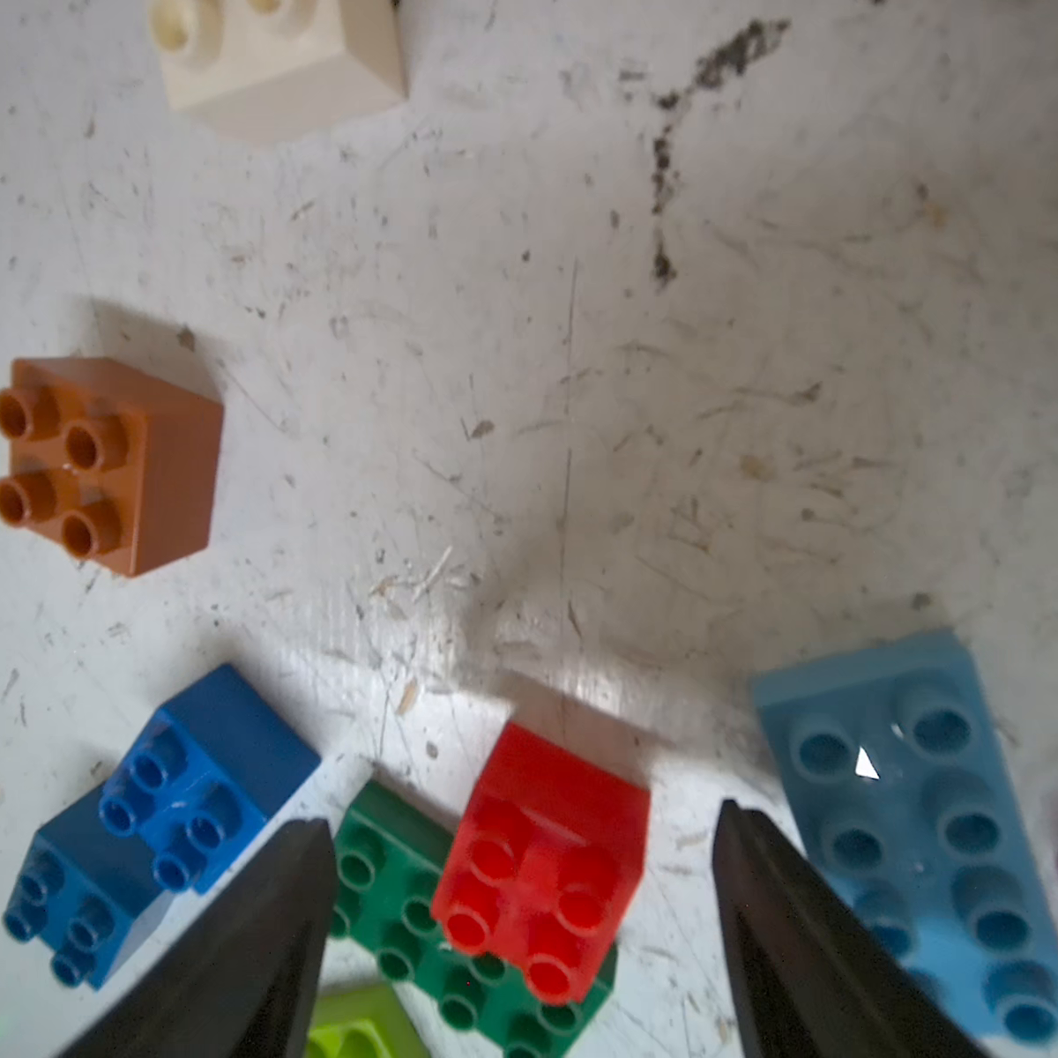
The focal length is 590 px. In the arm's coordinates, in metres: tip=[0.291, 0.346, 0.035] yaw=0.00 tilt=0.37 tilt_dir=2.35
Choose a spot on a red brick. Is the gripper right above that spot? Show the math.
Red brick: pixel (547, 883)
Going straight down, the gripper lands at: (531, 809)
Offset right in the picture: about 0.003 m
Offset up in the picture: about -0.012 m
Picture right, in the arm's axes = (cos(yaw), sin(yaw)) = (cos(0.00), sin(0.00)) = (1.000, 0.000)
Picture up, in the arm's axes = (-sin(yaw), cos(yaw)) = (0.000, 1.000)
Move = offset right * picture right + offset up * picture up = 0.003 * (1.000, 0.000) + (-0.012) * (0.000, 1.000) = (0.003, -0.012) m
Goal = tip + move = (0.291, 0.346) + (0.003, -0.012) = (0.294, 0.334) m
Distance to move = sqrt(0.003^2 + (-0.012)^2) = 0.012 m
Lined up (within 0.02 m)? 0.012 < 0.02, so yes
